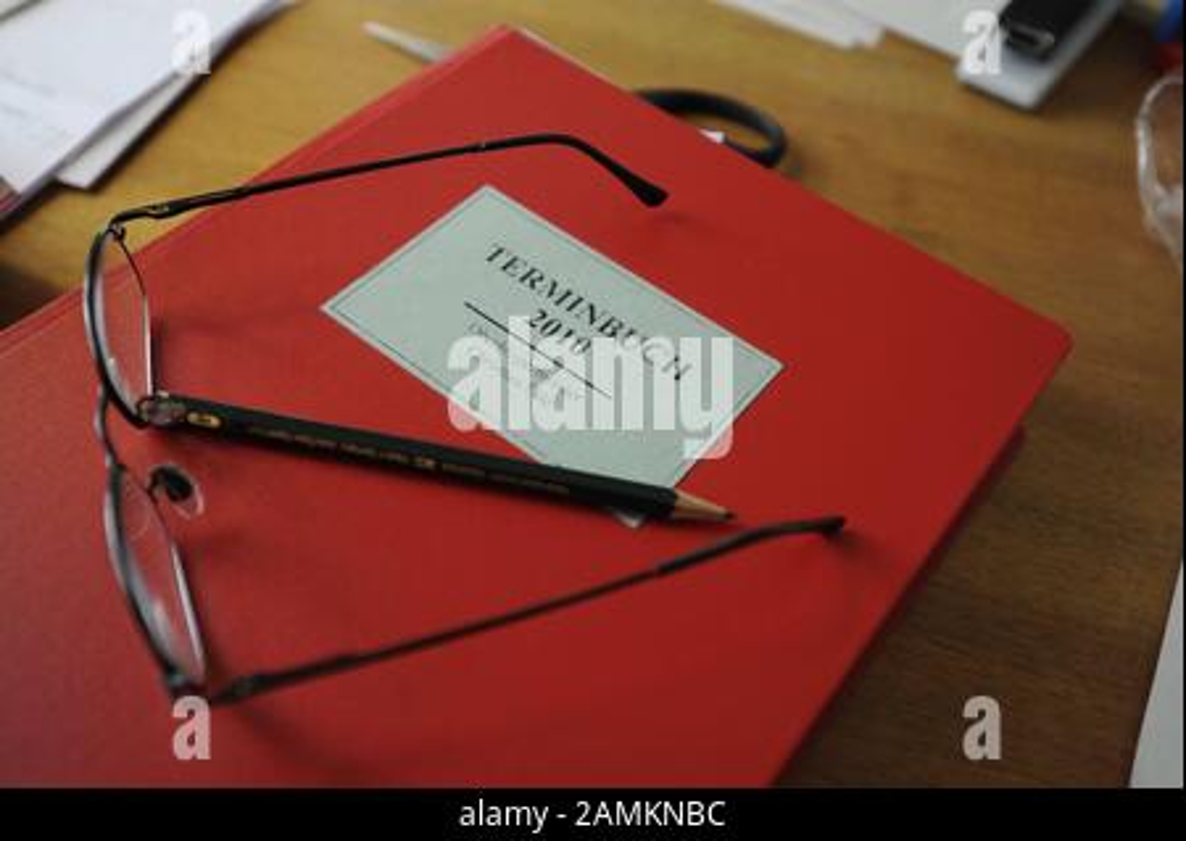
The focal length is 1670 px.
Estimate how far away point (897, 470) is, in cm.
35.6
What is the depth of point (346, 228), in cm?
38.4
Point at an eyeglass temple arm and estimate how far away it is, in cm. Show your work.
Pixel: (525, 612)
Edges: (214, 702), (842, 518)
Apparent span = √((842 − 214)² + (702 − 518)²) = 654 px
Actual span ≈ 11.9 cm
Distance from the camera = focal length × actual span ÷ apparent span = 1670 × 11.9 ÷ 654 = 30.4 cm
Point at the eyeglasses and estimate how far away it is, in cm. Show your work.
Pixel: (180, 494)
Edges: (101, 441), (839, 520)
Apparent span = √((839 − 101)² + (520 − 441)²) = 742 px
Actual span ≈ 14.6 cm
Distance from the camera = focal length × actual span ÷ apparent span = 1670 × 14.6 ÷ 742 = 32.9 cm
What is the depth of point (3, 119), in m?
0.436
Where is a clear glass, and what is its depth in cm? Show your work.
Pixel: (156, 573)
Edges: (122, 470), (196, 684)
Apparent span = √((196 − 122)² + (684 − 470)²) = 226 px
Actual span ≈ 4.4 cm
Distance from the camera = focal length × actual span ÷ apparent span = 1670 × 4.4 ÷ 226 = 32.5 cm
